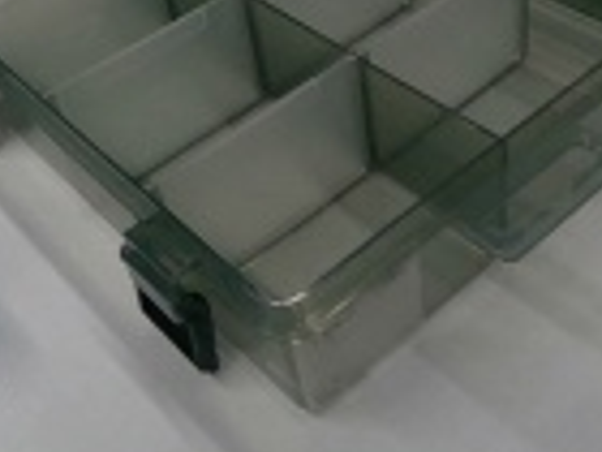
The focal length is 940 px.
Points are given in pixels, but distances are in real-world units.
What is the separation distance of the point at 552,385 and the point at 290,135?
3.30 inches

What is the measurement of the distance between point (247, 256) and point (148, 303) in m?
0.03

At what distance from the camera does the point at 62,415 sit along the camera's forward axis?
0.22m

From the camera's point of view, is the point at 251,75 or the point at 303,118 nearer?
the point at 303,118

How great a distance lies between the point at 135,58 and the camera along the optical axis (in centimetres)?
24.6

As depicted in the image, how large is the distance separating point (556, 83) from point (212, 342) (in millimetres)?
130

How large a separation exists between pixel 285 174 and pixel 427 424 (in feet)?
0.23

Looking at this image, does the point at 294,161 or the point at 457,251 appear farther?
the point at 294,161

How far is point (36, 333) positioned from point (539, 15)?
16.2 centimetres

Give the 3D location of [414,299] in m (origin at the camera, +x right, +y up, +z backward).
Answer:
(0.026, -0.016, -0.213)

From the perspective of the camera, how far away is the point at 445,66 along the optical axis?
0.839 ft

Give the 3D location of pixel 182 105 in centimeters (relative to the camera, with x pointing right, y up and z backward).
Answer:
(-3.3, 3.5, -26.6)

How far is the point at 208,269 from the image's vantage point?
19.8 cm

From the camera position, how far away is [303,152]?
23.4cm

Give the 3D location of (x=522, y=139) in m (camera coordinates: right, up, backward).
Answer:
(0.049, 0.019, -0.203)

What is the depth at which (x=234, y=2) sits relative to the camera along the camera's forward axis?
25.8 centimetres

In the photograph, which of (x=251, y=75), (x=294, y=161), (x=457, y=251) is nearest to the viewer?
(x=457, y=251)

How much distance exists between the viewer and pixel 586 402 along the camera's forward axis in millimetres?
203

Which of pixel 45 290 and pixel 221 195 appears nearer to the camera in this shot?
pixel 221 195

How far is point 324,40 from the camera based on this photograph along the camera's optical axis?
236 millimetres

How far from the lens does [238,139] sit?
217 millimetres

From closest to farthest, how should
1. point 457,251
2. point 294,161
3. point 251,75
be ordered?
1. point 457,251
2. point 294,161
3. point 251,75
